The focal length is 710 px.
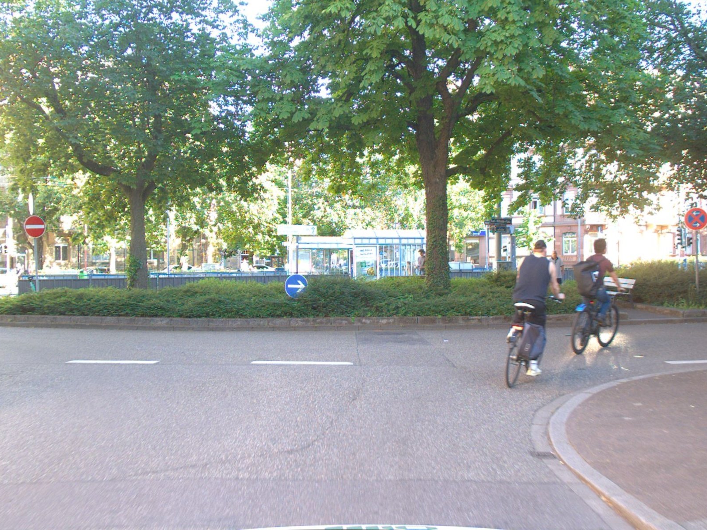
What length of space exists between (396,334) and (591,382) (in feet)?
20.3

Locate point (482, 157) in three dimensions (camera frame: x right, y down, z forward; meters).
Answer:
(3.82, -3.01, 21.13)

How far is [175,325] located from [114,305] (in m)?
2.18

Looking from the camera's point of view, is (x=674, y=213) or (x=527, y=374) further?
(x=674, y=213)

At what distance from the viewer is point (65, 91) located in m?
17.6

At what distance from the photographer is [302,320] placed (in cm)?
1712

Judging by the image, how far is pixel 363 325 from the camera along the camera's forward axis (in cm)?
1684

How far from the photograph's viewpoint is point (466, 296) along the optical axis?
17.9 m

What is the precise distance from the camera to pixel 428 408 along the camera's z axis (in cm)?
731

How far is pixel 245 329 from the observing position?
17184 millimetres

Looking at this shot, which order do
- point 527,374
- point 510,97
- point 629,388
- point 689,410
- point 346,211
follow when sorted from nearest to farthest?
point 689,410, point 629,388, point 527,374, point 510,97, point 346,211

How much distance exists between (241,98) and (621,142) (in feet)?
33.8

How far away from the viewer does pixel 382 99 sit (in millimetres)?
16806

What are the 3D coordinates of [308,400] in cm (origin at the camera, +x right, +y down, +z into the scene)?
(-49, 140, 772)

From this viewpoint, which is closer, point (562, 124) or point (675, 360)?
point (675, 360)

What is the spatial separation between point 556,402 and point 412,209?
47.4m

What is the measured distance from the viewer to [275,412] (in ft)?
23.4

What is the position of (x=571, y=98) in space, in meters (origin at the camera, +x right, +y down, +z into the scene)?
(6.60, -4.80, 21.67)

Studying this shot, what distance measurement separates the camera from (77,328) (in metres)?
18.4

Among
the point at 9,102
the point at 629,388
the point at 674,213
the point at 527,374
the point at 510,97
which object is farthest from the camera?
the point at 674,213

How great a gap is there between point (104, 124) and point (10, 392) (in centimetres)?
1472

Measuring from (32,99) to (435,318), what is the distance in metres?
12.1

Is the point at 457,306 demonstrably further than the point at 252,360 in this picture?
Yes
